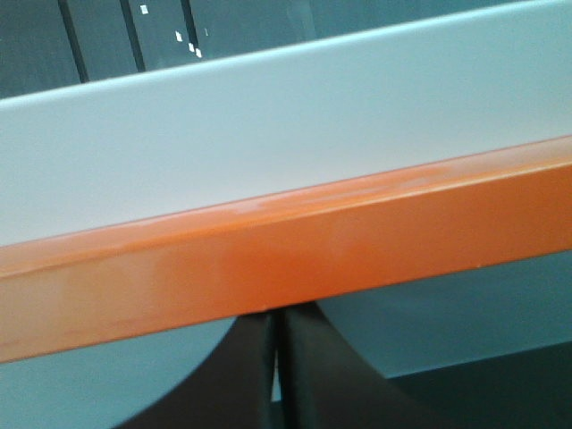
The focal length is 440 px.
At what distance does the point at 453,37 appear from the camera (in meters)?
0.122

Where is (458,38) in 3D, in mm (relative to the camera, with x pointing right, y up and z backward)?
(50, 43, -123)

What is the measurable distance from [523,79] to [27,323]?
142mm

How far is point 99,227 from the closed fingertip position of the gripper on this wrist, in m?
0.055

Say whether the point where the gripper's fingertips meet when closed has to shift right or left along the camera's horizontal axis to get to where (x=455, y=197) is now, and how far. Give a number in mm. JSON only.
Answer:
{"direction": "right", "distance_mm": 38}

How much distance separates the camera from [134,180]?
125 millimetres

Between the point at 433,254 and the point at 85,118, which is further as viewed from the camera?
the point at 85,118

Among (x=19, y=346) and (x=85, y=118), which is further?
(x=85, y=118)

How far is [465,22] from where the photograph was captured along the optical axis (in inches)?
4.78

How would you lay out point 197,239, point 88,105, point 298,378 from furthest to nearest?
point 88,105 → point 197,239 → point 298,378

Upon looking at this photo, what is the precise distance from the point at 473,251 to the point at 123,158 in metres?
0.093

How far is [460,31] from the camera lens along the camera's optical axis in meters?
0.122

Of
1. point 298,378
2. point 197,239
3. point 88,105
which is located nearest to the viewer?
point 298,378

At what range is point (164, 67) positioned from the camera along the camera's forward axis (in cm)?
22.1

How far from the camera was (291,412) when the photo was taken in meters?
0.080

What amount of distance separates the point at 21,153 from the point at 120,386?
4.42 inches

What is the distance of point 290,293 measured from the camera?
0.094 meters

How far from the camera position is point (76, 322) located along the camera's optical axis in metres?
0.096

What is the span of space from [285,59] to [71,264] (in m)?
0.073

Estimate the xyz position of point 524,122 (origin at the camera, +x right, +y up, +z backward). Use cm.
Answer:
(7.2, 2.1, -12.9)

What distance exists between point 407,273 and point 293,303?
0.085ft

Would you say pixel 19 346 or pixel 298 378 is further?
pixel 19 346

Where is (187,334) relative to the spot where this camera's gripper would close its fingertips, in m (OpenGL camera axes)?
(-0.038, -0.029, -0.067)

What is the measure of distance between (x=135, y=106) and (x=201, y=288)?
0.055 metres

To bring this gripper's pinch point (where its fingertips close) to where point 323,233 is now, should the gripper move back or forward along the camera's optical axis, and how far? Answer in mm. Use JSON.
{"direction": "back", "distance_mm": 25}

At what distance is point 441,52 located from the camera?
0.403 feet

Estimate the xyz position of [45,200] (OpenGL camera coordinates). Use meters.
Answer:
(-0.065, -0.001, -0.125)
